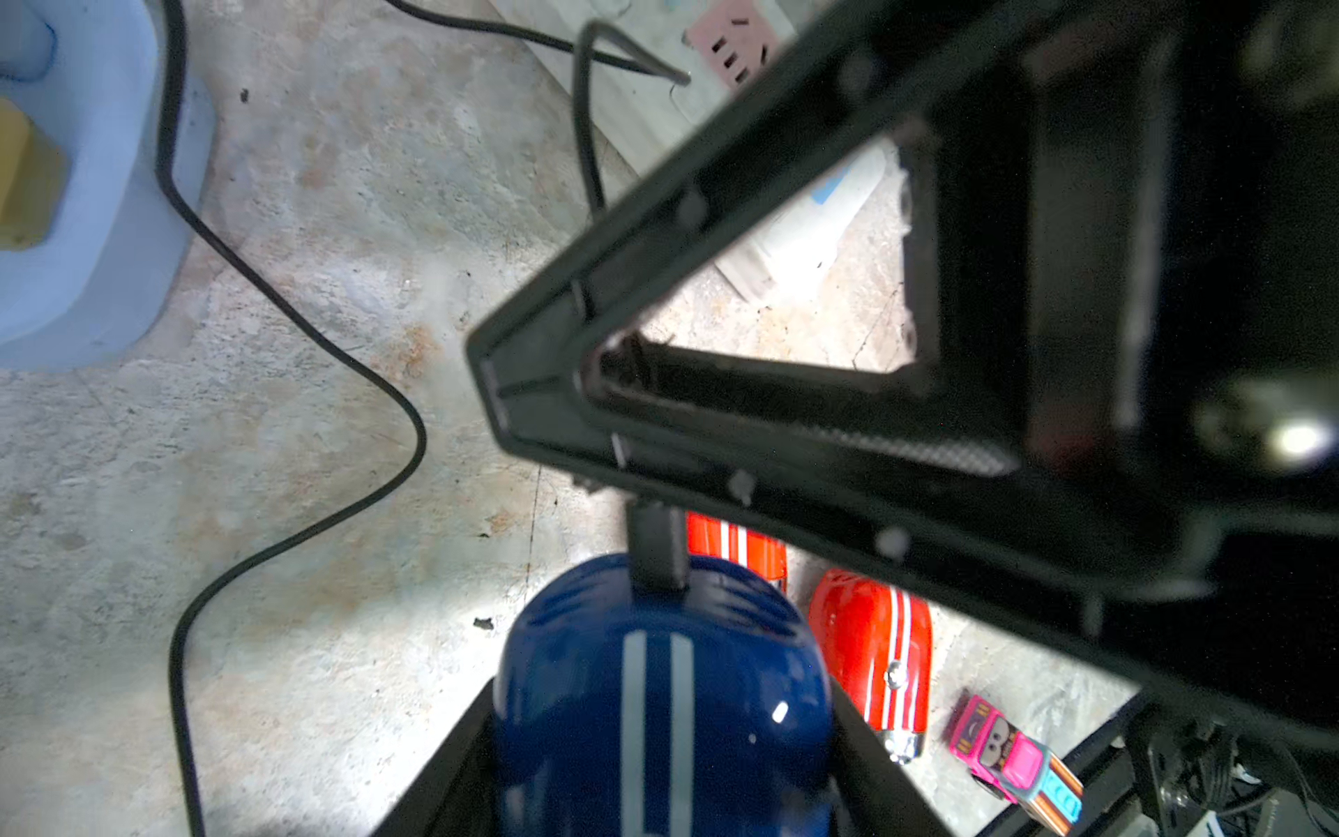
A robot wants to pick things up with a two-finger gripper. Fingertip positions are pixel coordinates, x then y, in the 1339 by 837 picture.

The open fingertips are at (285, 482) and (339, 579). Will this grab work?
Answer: Yes

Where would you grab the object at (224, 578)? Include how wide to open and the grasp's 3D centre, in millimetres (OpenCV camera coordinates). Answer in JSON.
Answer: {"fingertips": [[289, 493], [334, 568]], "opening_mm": 25, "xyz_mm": [-107, 30, 144]}

